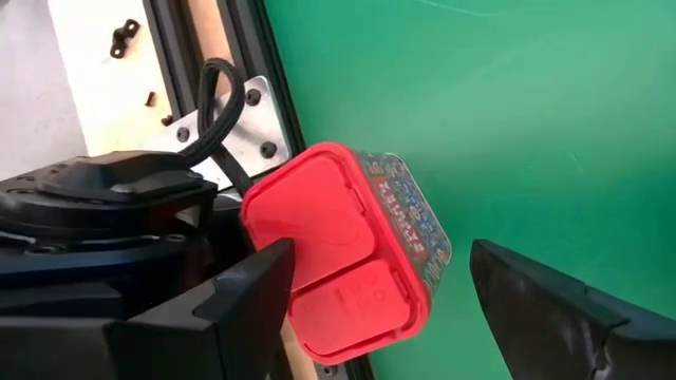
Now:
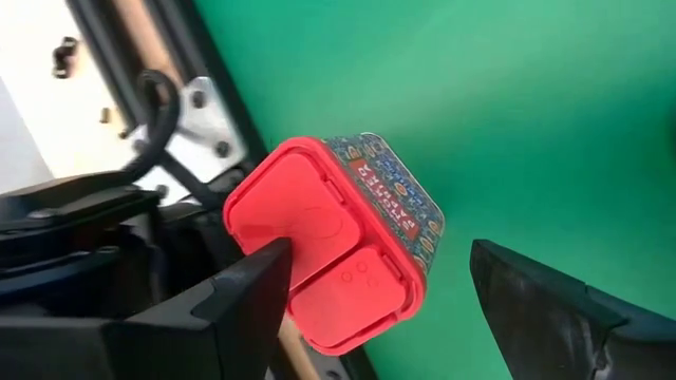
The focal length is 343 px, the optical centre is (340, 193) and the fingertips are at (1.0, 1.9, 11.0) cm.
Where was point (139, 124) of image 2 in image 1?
[187, 111]
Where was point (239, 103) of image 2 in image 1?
[290, 108]
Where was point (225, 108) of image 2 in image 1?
[277, 110]
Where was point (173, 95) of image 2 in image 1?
[239, 87]
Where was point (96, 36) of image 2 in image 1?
[161, 22]
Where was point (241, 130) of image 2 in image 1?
[287, 134]
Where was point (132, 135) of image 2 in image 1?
[176, 122]
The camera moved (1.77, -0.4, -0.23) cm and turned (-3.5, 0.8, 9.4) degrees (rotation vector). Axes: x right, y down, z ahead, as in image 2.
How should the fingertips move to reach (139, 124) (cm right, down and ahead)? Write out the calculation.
Same point in image 1: (187, 111)
Lens distortion: small
With the camera's turn undone = (187, 111) rotated by (3.5, -0.8, -9.4) degrees = (166, 115)
Disparity in x = 166 - 139 = 27 px
Pixels from centre = 166 - 340 = -174 px
Depth = (focal length * move right - pixels from centre * move ahead) / disparity = (343 * 1.77 - (-174) * (-0.23)) / 27 = (607.11 - 40.02) / 27 = 567.09 / 27 = 21.0 cm
Right of the camera = (x - centre x) * depth / focal length = (139 - 340) * 21.0 / 343 = -12.3 cm
Down from the camera = (y - centre y) * depth / focal length = (124 - 193) * 21.0 / 343 = -4.2 cm
Offset = (right, down, depth) - fingertips = (-12.3, -4.2, 21.0) - (1.0, 1.9, 11.0) = (-13.3, -6.1, 10.0) cm
Would closing now pinch that exact spot? no
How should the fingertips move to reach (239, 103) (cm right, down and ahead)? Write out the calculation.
Same point in image 1: (290, 108)
Lens distortion: small
With the camera's turn undone = (290, 108) rotated by (3.5, -0.8, -9.4) degrees = (269, 95)
Disparity in x = 269 - 239 = 30 px
Pixels from centre = 269 - 340 = -71 px
Depth = (focal length * move right - pixels from centre * move ahead) / disparity = (343 * 1.77 - (-71) * (-0.23)) / 30 = (607.11 - 16.33) / 30 = 590.78 / 30 = 19.7 cm
Right of the camera = (x - centre x) * depth / focal length = (239 - 340) * 19.7 / 343 = -5.8 cm
Down from the camera = (y - centre y) * depth / focal length = (103 - 193) * 19.7 / 343 = -5.2 cm
Offset = (right, down, depth) - fingertips = (-5.8, -5.2, 19.7) - (1.0, 1.9, 11.0) = (-6.8, -7.1, 8.7) cm
Would closing now pinch that exact spot? no
